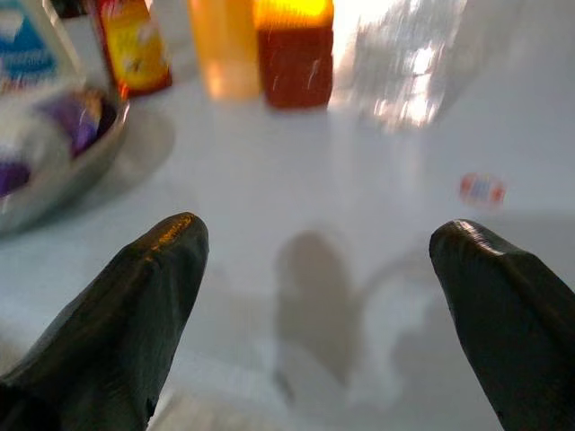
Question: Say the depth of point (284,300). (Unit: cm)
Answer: 18.3

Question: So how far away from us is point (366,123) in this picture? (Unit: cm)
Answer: 28.8

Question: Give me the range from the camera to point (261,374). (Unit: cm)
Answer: 16.4

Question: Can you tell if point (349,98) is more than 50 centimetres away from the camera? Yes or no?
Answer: no

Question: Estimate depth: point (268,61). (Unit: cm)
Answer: 28.3

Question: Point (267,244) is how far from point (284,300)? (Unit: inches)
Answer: 1.4

